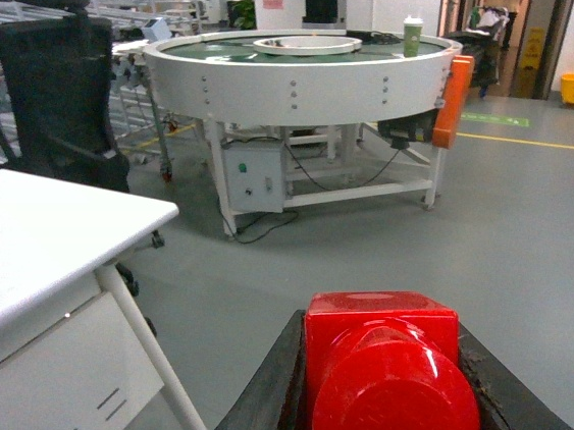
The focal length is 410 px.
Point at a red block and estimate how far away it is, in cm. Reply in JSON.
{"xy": [393, 410], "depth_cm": 6.4}
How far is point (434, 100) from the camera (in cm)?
192.2
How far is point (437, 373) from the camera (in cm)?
6.8
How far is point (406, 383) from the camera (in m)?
0.06
